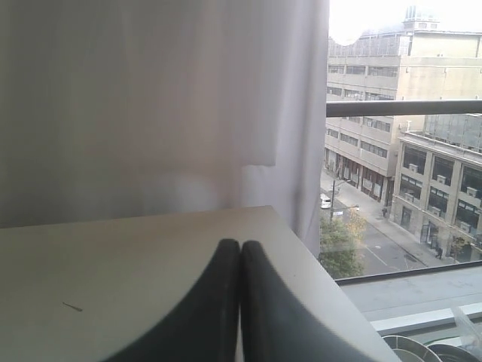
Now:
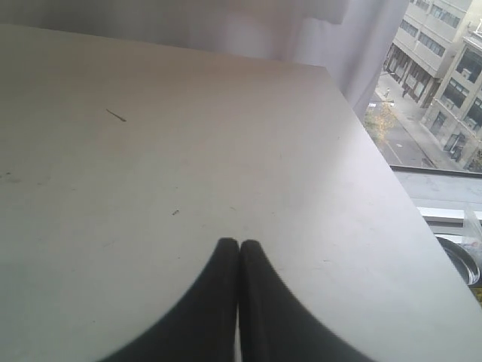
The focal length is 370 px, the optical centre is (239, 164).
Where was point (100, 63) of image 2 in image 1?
[58, 251]
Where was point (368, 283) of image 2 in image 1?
out of view
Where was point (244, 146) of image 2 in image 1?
hidden
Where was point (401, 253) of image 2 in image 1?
out of view
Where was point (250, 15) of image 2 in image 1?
[194, 174]
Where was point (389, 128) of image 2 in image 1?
[363, 232]
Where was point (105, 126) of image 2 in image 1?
[60, 321]
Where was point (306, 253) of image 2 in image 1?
out of view
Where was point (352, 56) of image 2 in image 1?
[294, 188]
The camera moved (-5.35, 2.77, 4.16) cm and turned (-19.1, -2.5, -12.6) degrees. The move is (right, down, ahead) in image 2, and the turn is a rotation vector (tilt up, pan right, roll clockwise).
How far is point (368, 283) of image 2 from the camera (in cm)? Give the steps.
Same point in image 1: out of view, so can't triangulate
Depth by eye ~ 30.5 cm
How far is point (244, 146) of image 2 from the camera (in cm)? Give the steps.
Same point in image 1: hidden, so can't triangulate
Depth by eye ~ 44.8 cm
